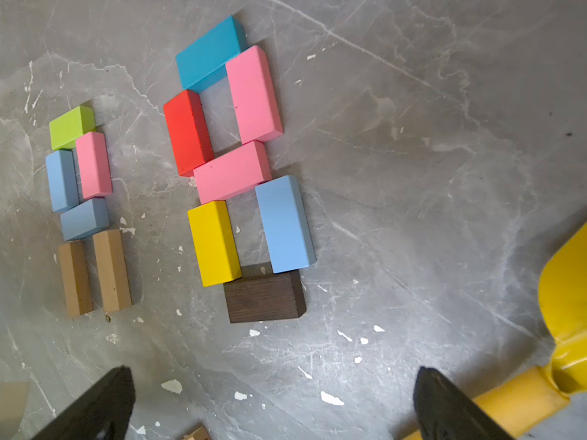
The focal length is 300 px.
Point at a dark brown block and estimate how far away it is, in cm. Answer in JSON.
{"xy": [264, 297], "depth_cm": 21.5}
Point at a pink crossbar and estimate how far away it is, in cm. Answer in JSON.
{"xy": [232, 172], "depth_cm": 22.4}
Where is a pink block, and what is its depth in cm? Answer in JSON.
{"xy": [254, 94], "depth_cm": 21.3}
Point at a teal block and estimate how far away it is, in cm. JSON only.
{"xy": [210, 54], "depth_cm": 23.0}
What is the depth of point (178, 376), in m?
0.28
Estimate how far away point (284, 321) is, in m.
0.23
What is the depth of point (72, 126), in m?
0.32
